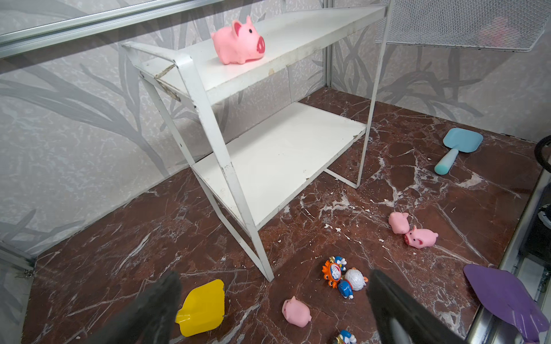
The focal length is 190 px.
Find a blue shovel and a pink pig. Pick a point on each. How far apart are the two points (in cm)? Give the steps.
Blue shovel: pixel (462, 140), depth ≈ 51.5 cm
Pink pig: pixel (240, 46), depth ≈ 16.6 cm
Difference across the image ≈ 53.1 cm
Depth difference = 51.5 - 16.6 = 34.9 cm
Total distance = √(difference across the image² + depth difference²) = √(53.1² + 34.9²) = 63.5 cm
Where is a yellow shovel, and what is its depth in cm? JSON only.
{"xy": [199, 317], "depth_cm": 33.6}
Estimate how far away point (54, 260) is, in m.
0.48
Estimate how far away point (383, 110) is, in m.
0.69
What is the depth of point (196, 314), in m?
0.34
